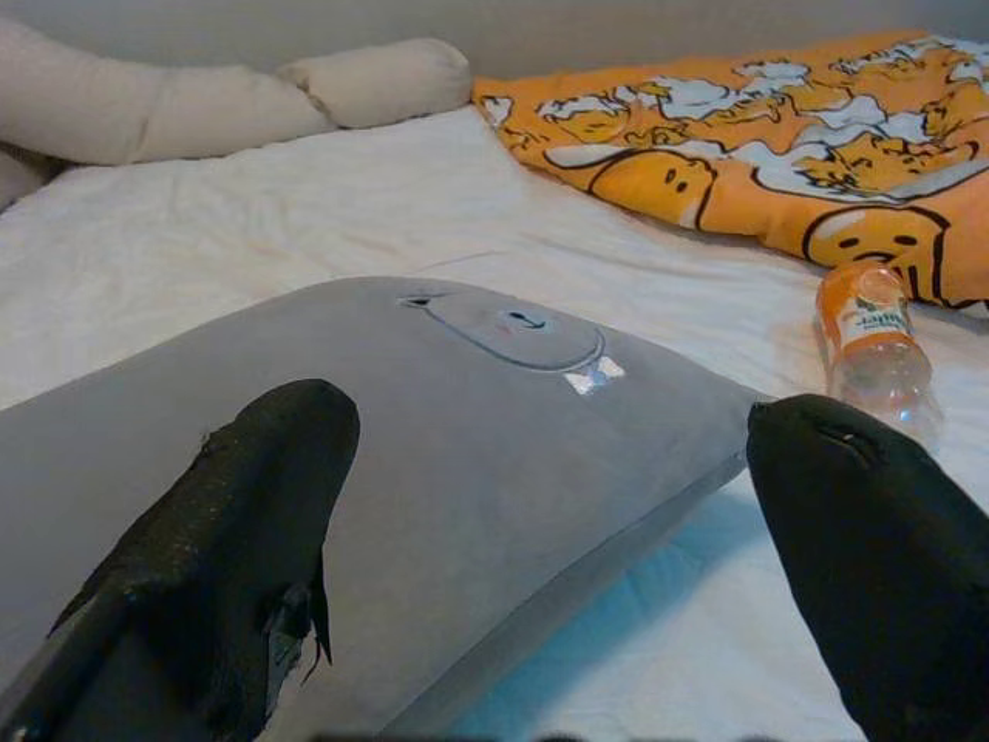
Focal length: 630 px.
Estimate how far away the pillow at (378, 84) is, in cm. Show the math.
Physical span ≈ 25.6 cm
Edge pixels: (313, 97), (468, 68)
Apparent span = √((468 − 313)² + (97 − 68)²) = 158 px
Distance = focal length × physical span / apparent span = 630 × 25.6 / 158 = 102.1 cm
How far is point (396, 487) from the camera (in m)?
0.197
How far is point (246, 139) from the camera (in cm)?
95.6
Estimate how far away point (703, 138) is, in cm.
79.0
